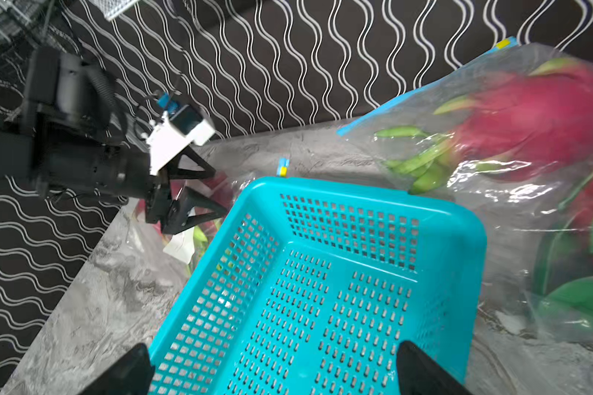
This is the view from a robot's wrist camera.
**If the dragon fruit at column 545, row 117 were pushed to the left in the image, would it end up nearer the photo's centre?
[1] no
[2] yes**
[2] yes

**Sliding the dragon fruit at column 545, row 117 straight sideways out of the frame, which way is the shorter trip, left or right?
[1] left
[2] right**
[2] right

